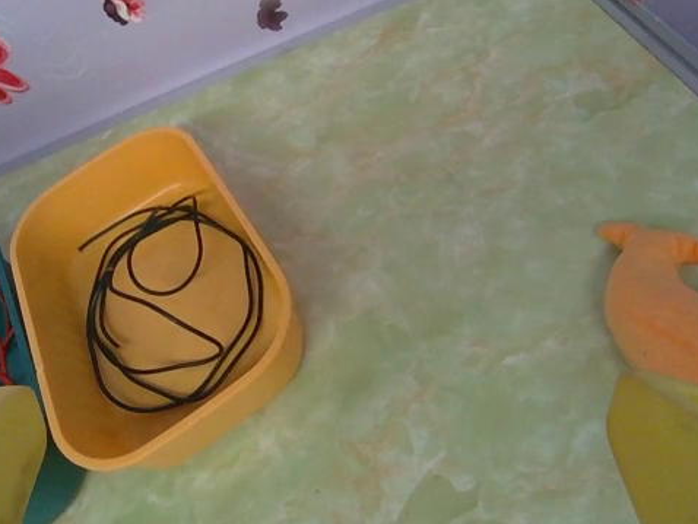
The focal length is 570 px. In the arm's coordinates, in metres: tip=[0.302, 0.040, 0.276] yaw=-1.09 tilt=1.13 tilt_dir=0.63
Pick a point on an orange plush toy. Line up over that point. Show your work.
Orange plush toy: at (675, 332)
Spot straight below the gripper: below the picture
Gap right in the picture ≈ 0.115 m
Gap up in the picture ≈ 0.086 m
Picture right, in the arm's axes = (cos(yaw), sin(yaw)) = (cos(-1.09), sin(-1.09)) = (0.462, -0.887)
Picture up, in the arm's axes = (-sin(yaw), cos(yaw)) = (0.887, 0.462)
Move = gap right × picture right + gap up × picture up = 0.115 × (0.462, -0.887) + 0.086 × (0.887, 0.462) = (0.129, -0.062) m
Target = tip + move = (0.302, 0.040) + (0.129, -0.062) = (0.431, -0.022) m
Length of the move = √(0.129² + (-0.062)²) = 0.143 m
Lined up before moving (within 0.02 m)? 0.143 ≥ 0.02, so no
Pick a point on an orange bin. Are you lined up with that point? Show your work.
Orange bin: at (158, 167)
Spot straight below the gripper: below the picture
Gap right in the picture ≈ -0.210 m
Gap up in the picture ≈ 0.287 m
Picture right, in the arm's axes = (cos(yaw), sin(yaw)) = (cos(-1.09), sin(-1.09)) = (0.462, -0.887)
Picture up, in the arm's axes = (-sin(yaw), cos(yaw)) = (0.887, 0.462)
Move = gap right × picture right + gap up × picture up = -0.210 × (0.462, -0.887) + 0.287 × (0.887, 0.462) = (0.158, 0.319) m
Target = tip + move = (0.302, 0.040) + (0.158, 0.319) = (0.460, 0.359) m
Length of the move = √(0.158² + 0.319²) = 0.356 m
Lined up (within 0.02 m)? 0.356 ≥ 0.02, so no
